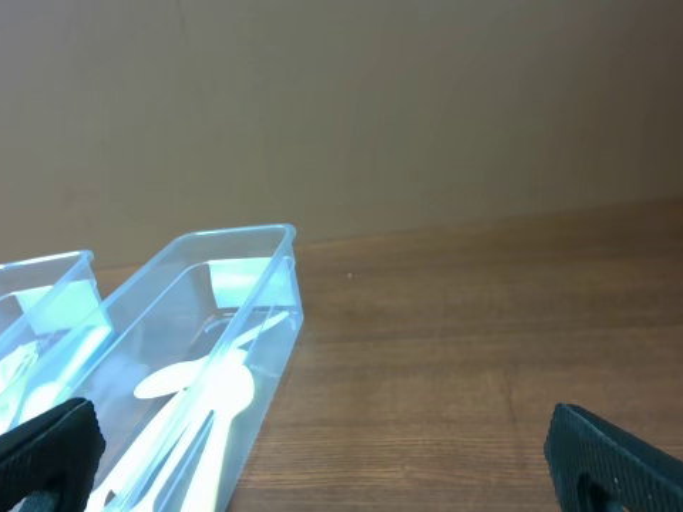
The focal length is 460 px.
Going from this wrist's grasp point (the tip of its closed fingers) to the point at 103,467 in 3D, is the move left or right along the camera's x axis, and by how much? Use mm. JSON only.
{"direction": "left", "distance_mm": 176}

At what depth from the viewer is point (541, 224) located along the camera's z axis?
0.58 m

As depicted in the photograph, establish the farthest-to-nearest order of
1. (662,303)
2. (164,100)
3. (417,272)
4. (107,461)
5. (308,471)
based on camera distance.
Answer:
(164,100)
(417,272)
(662,303)
(107,461)
(308,471)

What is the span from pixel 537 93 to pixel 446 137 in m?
0.11

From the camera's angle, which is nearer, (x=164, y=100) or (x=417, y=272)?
(x=417, y=272)

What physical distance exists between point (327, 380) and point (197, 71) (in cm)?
39.5

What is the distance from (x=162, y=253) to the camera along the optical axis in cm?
43.9

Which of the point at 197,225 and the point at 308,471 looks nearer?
the point at 308,471

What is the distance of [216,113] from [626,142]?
498 mm

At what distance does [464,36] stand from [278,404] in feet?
1.42

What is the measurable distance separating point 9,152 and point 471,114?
2.001ft

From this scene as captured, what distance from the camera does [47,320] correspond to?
50.5 cm

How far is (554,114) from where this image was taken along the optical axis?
550 mm

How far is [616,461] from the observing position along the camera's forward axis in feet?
0.25

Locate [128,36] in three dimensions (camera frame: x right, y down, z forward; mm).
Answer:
(-250, -258, 527)

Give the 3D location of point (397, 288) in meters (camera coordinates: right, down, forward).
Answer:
(0.060, 0.035, 0.503)

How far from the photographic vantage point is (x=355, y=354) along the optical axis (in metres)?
0.41

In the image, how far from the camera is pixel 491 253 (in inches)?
21.17

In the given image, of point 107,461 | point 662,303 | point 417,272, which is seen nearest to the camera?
point 107,461

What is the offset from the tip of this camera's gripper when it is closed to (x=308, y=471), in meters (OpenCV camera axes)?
(-0.019, 0.110, 0.214)

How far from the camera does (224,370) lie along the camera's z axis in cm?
30.9

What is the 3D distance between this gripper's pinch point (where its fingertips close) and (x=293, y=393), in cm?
29.8

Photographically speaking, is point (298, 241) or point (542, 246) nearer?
point (542, 246)

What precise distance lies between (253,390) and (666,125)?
0.55m

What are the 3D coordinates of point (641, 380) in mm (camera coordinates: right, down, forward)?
(214, 89, 336)

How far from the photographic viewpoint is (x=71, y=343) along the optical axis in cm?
37.1

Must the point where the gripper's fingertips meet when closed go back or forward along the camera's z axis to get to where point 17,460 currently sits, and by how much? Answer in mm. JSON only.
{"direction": "back", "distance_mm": 27}
